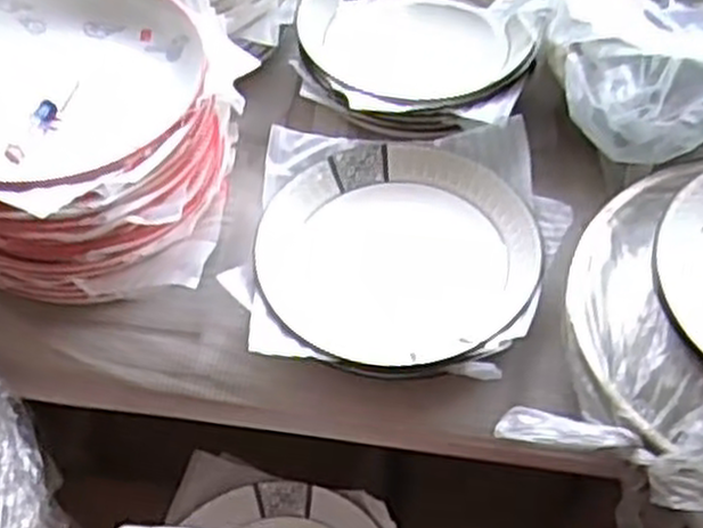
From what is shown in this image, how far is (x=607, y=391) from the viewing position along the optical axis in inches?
20.95

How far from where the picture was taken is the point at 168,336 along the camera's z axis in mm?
648

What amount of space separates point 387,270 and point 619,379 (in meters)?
0.193

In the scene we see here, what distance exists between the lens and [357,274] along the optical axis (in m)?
0.649

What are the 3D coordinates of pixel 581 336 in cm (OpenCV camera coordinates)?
(14.6, 4.6, 55.9)

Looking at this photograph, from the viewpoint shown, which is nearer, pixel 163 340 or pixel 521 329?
pixel 521 329

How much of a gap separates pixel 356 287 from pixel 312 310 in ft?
0.135

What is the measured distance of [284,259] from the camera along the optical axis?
64.3cm

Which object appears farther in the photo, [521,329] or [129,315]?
[129,315]

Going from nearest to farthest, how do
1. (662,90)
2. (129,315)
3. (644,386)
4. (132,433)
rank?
(644,386) → (662,90) → (129,315) → (132,433)

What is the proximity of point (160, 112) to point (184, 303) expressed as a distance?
0.479 feet

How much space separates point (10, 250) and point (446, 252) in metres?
0.305

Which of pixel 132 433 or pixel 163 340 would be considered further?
pixel 132 433

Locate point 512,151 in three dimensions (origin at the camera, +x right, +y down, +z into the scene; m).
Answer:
(0.121, -0.084, 0.677)

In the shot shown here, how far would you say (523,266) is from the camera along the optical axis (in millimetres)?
642

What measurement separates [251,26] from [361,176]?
0.495ft

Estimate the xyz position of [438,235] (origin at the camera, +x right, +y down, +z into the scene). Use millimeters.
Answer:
(66, -21, 679)

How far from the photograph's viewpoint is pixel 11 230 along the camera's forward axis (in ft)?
1.916

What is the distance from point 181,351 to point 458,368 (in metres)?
0.203

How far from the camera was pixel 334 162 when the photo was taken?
69.7 centimetres

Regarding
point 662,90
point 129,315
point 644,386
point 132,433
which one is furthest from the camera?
point 132,433

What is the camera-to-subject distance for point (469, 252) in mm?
668

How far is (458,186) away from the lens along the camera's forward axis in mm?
701
